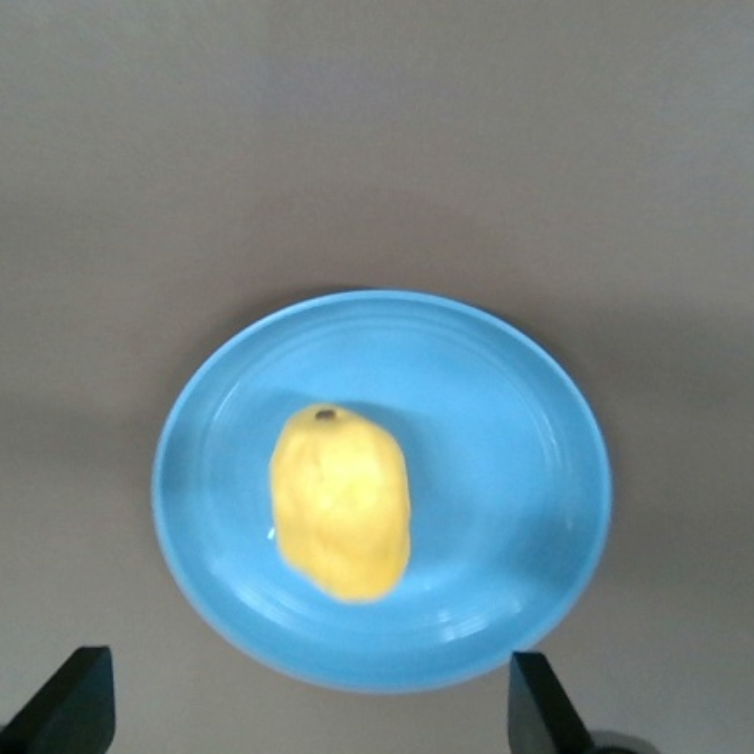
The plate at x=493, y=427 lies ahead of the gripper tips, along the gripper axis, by 13 cm.
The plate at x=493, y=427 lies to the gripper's right.
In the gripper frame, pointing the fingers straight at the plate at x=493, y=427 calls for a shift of 7 cm to the right and 4 cm up.
